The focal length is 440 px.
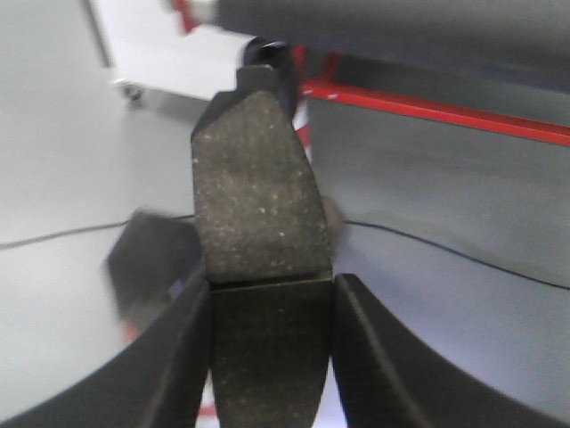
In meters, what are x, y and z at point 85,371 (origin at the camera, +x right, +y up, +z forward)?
(-0.440, -0.417, 1.046)

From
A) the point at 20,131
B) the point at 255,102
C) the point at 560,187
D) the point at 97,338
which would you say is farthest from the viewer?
the point at 20,131

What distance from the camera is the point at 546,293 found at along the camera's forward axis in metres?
1.051

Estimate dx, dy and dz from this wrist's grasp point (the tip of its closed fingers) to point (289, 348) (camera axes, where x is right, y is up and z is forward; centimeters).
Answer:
(0.5, -1.3, 0.3)

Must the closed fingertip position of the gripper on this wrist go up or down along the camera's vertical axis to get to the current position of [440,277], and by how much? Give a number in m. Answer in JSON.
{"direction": "down", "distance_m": 0.174}

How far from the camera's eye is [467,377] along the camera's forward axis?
0.241 feet

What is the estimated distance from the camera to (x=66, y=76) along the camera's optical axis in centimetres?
169.4

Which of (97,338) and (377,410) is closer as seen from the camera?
(377,410)

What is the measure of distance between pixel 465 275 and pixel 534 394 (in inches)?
11.15

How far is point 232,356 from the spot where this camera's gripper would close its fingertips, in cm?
1.9

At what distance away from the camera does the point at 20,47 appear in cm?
180.8

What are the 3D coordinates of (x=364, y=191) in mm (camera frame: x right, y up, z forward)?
(253, 8, 1206)

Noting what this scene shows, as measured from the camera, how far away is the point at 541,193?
1.185 metres

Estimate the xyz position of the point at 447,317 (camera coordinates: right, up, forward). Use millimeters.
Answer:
(410, -289, 1034)

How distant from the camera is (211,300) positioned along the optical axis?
0.115m

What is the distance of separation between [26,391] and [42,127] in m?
0.887

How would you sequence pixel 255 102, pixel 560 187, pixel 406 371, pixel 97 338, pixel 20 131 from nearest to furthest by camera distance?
pixel 406 371 < pixel 255 102 < pixel 97 338 < pixel 560 187 < pixel 20 131

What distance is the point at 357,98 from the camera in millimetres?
1294

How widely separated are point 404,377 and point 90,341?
1156mm

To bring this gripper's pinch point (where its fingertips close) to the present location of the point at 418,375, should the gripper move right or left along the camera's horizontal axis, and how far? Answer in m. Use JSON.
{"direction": "right", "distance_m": 0.024}

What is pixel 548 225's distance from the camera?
1.137 metres

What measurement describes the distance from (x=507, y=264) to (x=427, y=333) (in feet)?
0.905

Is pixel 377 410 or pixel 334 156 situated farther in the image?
pixel 334 156

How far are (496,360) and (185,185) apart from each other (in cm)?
94.8

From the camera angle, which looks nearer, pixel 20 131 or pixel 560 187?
pixel 560 187

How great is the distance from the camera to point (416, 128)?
1.315 m

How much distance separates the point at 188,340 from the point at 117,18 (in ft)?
4.638
